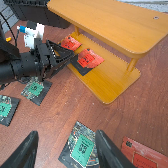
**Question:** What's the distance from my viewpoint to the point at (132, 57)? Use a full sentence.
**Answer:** The point at (132, 57) has a depth from the camera of 16.2 cm.

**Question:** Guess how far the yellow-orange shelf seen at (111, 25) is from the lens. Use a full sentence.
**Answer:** The yellow-orange shelf seen at (111, 25) is at a depth of 18.4 cm.

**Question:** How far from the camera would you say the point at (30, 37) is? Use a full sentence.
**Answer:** The depth at the point at (30, 37) is 21.7 cm.

